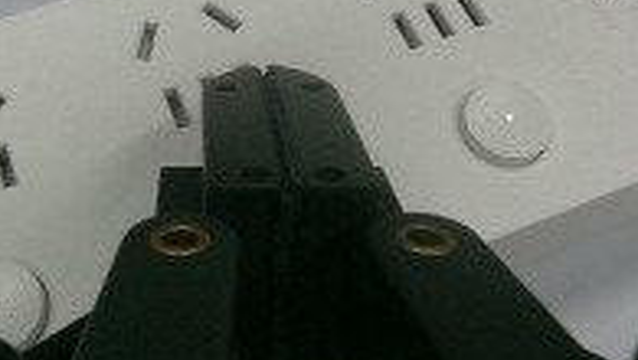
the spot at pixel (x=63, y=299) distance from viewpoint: 10.0 cm
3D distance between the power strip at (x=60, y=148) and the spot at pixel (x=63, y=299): 2.5 cm
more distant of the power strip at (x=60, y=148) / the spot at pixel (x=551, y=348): the power strip at (x=60, y=148)
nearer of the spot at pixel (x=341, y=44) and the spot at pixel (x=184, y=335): the spot at pixel (x=184, y=335)
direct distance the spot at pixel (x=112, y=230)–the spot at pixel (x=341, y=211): 4.1 cm
